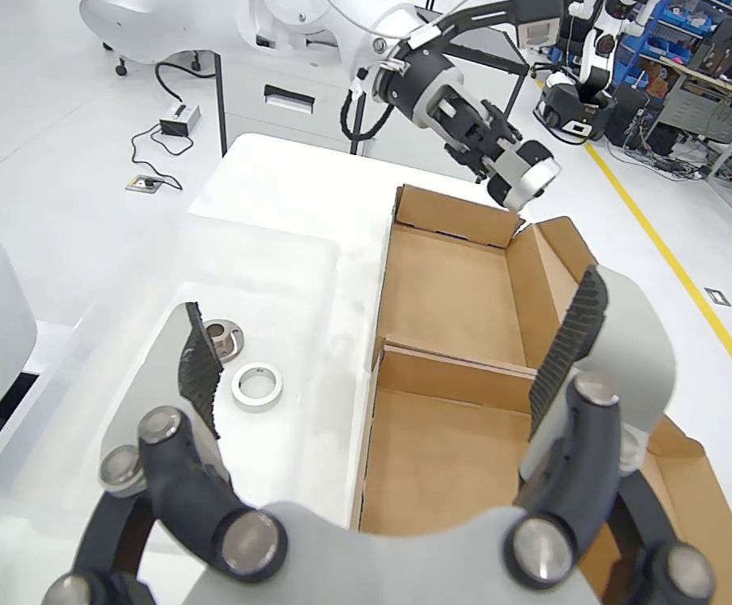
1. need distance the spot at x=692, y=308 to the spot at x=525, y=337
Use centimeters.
Around 205.0 centimeters.
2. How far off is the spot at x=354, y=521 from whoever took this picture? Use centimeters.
I'd say 30.4 centimeters.
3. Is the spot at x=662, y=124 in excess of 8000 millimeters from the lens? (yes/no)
no
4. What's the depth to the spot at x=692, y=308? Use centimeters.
Depth: 188.1 centimeters.
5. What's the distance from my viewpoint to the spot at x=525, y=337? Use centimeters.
I'd say 51.5 centimeters.
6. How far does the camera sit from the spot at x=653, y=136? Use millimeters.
Estimated at 3396 millimeters.
